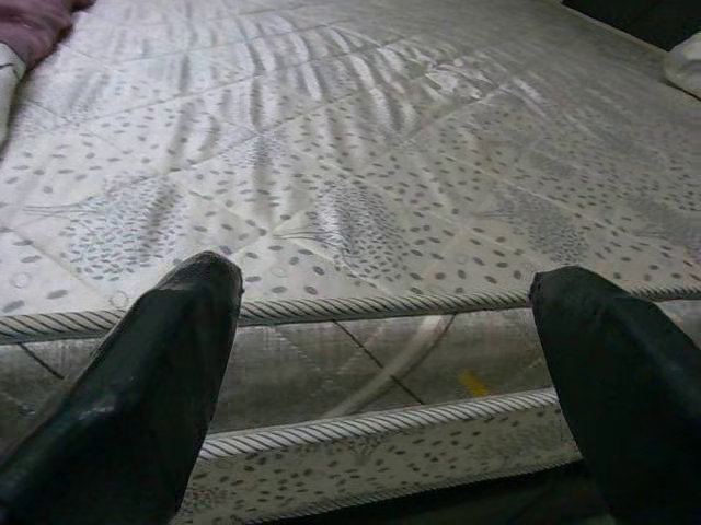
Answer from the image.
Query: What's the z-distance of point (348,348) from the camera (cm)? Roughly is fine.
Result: Around 25 centimetres.
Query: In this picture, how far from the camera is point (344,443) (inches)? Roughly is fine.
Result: Around 11 inches.
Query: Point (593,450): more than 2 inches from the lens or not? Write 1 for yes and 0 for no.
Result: 1
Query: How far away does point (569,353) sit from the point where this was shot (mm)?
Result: Looks like 85 millimetres.
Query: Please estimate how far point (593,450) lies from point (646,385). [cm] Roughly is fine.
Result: About 2 centimetres apart.
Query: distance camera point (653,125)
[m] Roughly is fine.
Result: Around 0.65 metres.
